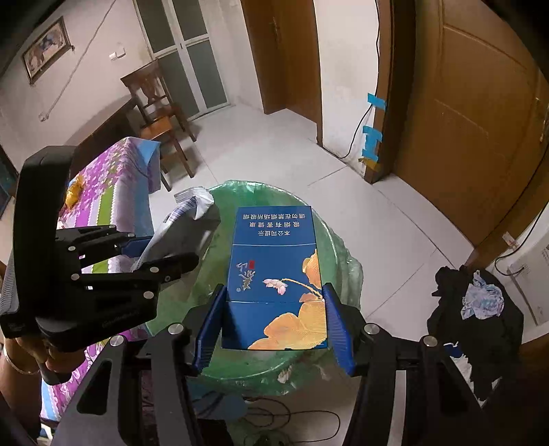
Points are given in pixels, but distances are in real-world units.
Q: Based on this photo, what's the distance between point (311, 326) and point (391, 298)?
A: approx. 0.951 m
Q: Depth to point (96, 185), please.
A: approx. 0.388 m
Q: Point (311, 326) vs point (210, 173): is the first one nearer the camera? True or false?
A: true
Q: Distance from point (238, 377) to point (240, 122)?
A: approx. 2.241 m
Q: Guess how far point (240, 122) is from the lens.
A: approx. 1.963 m
